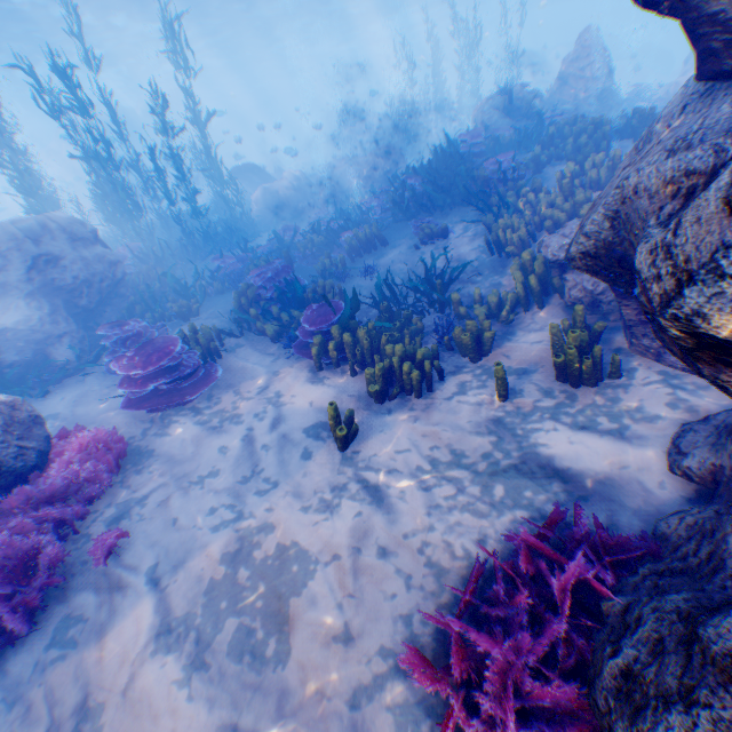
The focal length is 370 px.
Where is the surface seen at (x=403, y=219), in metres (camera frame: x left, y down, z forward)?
(-1.14, -4.52, 11.25)

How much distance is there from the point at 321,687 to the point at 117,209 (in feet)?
48.6

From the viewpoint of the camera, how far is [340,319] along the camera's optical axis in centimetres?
619

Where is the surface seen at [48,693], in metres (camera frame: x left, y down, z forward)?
(2.75, 2.84, 3.17)

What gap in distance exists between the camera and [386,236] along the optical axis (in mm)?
11141

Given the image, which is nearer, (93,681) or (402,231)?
(93,681)

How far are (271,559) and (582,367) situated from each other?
4163mm

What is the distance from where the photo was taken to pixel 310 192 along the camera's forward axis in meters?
19.3

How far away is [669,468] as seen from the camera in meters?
3.46

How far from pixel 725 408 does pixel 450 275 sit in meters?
5.43

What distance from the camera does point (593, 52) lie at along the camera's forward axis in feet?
49.3

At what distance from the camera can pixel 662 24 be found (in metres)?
22.6

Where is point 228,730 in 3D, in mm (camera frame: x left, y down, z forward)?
(1055, 2788, 2801)

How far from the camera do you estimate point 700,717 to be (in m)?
1.64

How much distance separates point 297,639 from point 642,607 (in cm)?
258

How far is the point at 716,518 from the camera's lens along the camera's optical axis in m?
2.61

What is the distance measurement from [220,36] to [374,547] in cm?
4890

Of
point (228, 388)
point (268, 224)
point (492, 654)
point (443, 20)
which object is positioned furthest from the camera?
point (443, 20)

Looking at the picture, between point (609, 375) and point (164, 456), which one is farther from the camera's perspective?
point (164, 456)

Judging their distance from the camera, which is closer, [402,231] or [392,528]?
[392,528]

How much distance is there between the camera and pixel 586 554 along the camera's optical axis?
9.54 ft

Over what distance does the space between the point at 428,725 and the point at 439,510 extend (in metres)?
1.63

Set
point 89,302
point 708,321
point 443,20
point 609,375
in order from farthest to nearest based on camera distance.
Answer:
1. point 443,20
2. point 89,302
3. point 609,375
4. point 708,321
